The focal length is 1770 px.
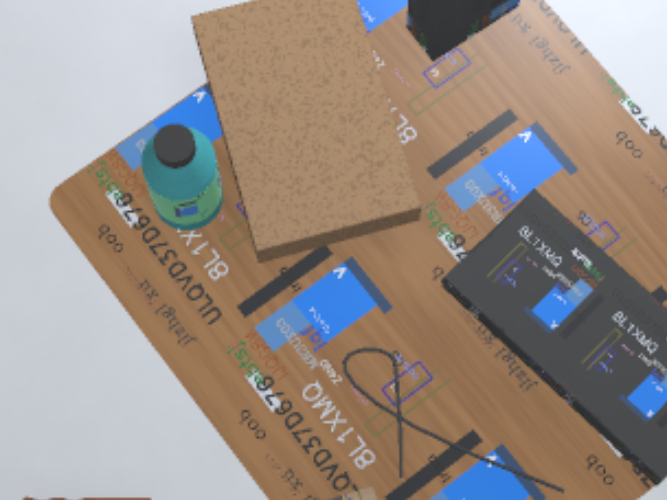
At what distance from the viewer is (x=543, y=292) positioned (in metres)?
1.340

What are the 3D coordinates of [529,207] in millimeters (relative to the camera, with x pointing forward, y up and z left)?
(1361, 33, -151)

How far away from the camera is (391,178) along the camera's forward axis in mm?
1360

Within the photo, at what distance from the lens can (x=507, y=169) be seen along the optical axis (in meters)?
1.397

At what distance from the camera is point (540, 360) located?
1.324m

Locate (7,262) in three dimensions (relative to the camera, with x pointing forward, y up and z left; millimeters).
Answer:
(1377, -9, 253)

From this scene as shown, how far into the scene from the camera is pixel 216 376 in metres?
1.348

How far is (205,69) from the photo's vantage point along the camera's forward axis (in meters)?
1.404

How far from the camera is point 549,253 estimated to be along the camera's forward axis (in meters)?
1.349

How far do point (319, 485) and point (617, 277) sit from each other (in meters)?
0.276

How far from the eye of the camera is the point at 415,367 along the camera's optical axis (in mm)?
1349

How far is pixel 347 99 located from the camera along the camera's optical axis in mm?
1380

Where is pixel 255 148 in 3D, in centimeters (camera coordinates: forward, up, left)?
(136.9, 7.9, 6.0)
